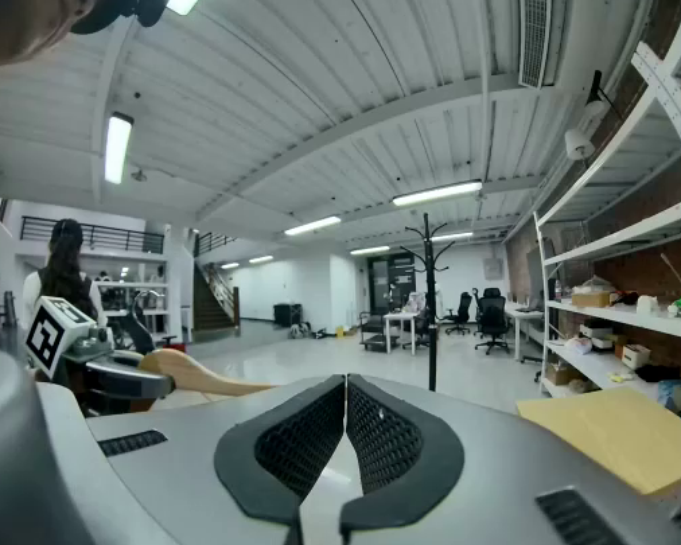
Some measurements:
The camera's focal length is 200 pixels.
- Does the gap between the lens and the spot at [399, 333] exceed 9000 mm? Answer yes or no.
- No.
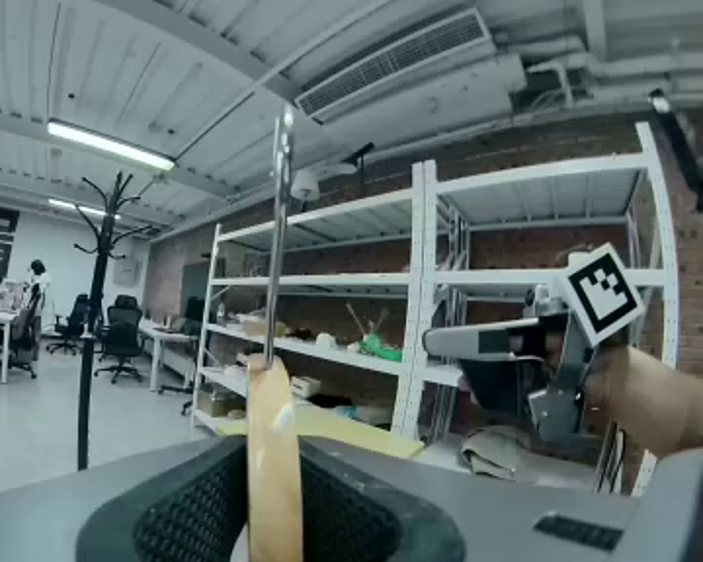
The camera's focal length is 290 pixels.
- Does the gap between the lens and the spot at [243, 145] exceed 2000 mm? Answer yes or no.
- Yes.
